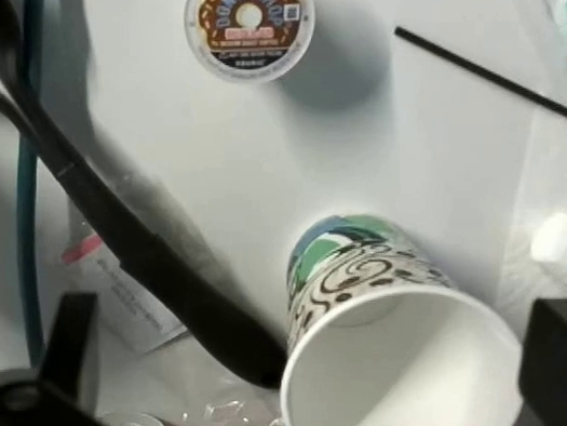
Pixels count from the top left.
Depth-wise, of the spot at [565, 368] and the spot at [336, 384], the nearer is the spot at [565, 368].
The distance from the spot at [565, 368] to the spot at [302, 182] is 0.241 m.
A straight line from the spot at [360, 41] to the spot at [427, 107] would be 0.044 m long.
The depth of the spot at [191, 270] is 0.375 m.
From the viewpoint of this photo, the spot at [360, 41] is 0.365 m away.
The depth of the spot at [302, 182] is 0.386 m.
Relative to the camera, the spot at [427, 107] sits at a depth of 0.379 m.
